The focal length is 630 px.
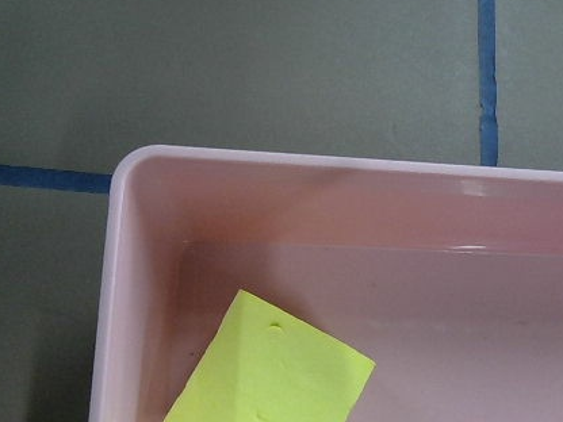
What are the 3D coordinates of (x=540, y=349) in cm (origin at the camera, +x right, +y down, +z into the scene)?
(13.0, 7.0, 30.5)

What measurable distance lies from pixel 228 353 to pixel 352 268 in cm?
9.4

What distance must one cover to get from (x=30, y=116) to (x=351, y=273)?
0.177 m

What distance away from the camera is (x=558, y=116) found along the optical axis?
1.122ft

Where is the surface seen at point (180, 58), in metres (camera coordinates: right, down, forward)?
(-0.052, -0.080, 0.338)

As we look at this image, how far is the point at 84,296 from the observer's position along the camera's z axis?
30.5 cm

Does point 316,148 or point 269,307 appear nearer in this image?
point 269,307

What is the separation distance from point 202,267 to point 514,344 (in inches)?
6.29

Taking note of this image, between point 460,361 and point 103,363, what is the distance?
17.8cm

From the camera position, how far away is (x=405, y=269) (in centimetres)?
31.2

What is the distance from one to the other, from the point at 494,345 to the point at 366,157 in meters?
0.116

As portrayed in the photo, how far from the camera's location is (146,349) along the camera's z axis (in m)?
0.254

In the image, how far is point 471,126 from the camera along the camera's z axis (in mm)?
338

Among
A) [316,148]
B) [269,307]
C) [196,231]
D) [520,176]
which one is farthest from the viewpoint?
[316,148]

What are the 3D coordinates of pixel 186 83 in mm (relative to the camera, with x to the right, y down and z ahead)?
(-49, -66, 335)

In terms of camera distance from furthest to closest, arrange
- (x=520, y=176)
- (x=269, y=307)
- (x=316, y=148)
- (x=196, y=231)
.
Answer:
1. (x=316, y=148)
2. (x=196, y=231)
3. (x=269, y=307)
4. (x=520, y=176)

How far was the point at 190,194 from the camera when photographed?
251 millimetres

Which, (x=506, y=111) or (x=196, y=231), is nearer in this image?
(x=196, y=231)

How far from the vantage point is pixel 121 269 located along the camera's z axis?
214mm

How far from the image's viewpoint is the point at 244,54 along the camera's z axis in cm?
34.1

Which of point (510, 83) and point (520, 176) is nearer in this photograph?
point (520, 176)

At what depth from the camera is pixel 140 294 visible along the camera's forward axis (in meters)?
0.241

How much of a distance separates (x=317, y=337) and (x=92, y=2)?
21.9cm
